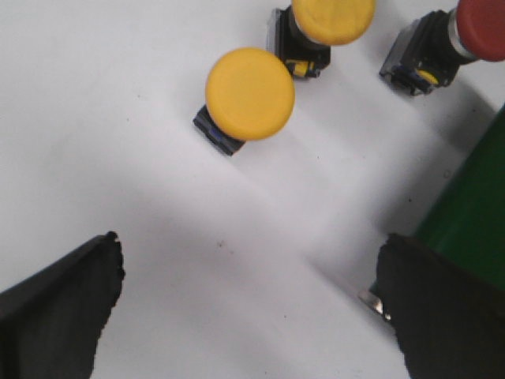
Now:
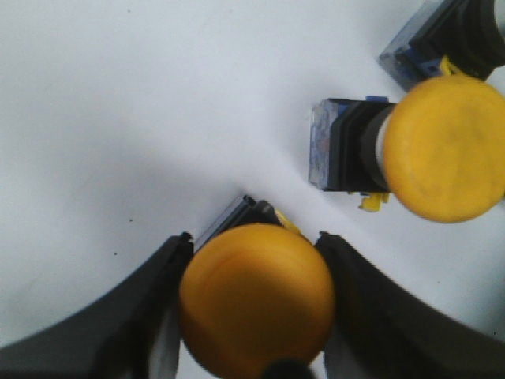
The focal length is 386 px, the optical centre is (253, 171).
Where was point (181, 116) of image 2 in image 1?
[173, 24]
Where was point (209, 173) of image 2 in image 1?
[193, 65]
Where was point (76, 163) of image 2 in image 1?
[100, 52]
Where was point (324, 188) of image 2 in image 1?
hidden
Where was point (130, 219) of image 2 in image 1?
[136, 94]
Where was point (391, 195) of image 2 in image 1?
[326, 89]
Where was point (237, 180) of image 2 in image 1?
hidden
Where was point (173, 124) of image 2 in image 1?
[168, 29]
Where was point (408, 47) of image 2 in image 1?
out of view
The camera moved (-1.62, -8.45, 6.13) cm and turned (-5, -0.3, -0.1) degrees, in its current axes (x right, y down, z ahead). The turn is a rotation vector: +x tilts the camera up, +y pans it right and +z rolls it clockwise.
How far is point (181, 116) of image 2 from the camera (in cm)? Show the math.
Match in image 1: (173, 24)
Lens distortion: small
With the camera's turn undone = (173, 24) rotated by (5, 0.3, 0.1) degrees = (172, -16)
Disparity in y = -16 − 116 = -132 px
Pixels from centre = -16 − 171 = -187 px
Depth = (focal length × move down − pixels from centre × move ahead) ÷ disparity = (386 × (-8.45) − (-187) × 6.13) ÷ (-132) = (-3261.7 − (-1146.31)) ÷ (-132) = -2115.39 ÷ (-132) = 16.0 cm
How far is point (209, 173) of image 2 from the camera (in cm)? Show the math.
Match in image 1: (193, 65)
Lens distortion: small
With the camera's turn undone = (193, 65) rotated by (5, 0.3, 0.1) degrees = (194, 28)
Disparity in y = 28 − 173 = -145 px
Pixels from centre = 28 − 171 = -143 px
Depth = (focal length × move down − pixels from centre × move ahead) ÷ disparity = (386 × (-8.45) − (-143) × 6.13) ÷ (-145) = (-3261.7 − (-876.59)) ÷ (-145) = -2385.11 ÷ (-145) = 16.4 cm
